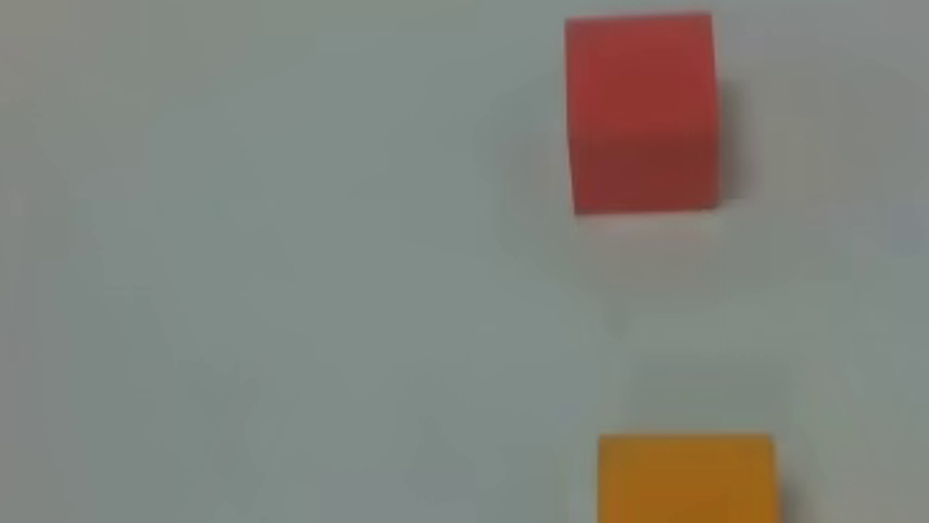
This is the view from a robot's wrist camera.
In reality, the red block at (644, 98) is 4 centimetres wide.
